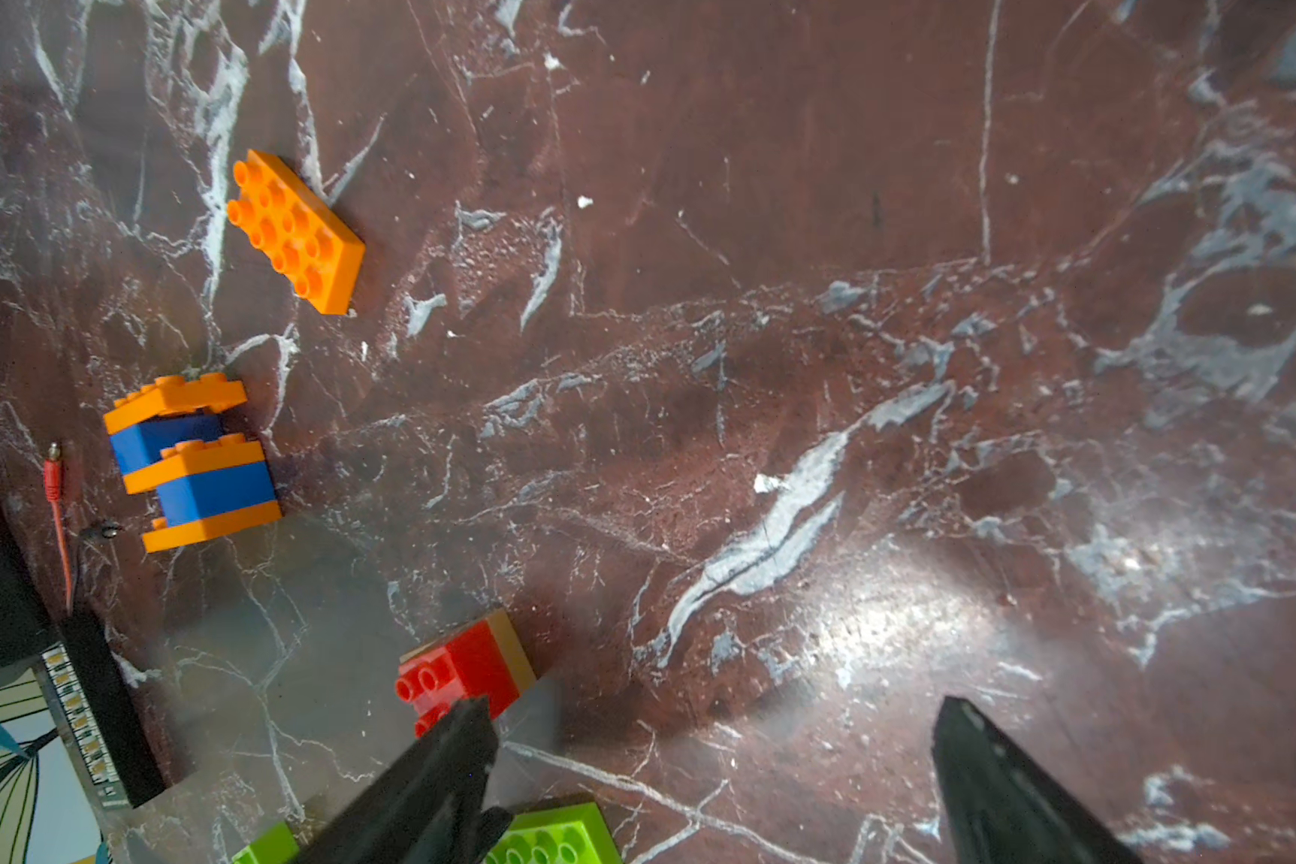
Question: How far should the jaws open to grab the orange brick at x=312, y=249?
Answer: 31 mm.

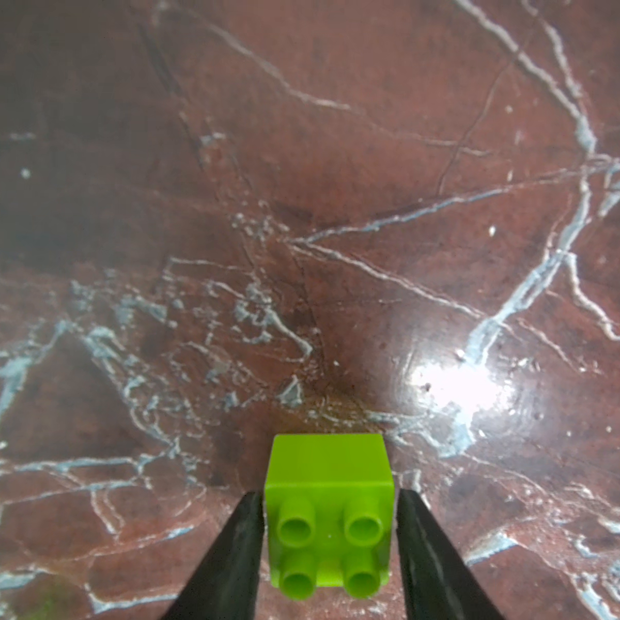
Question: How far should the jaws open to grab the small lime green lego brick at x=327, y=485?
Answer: 30 mm.

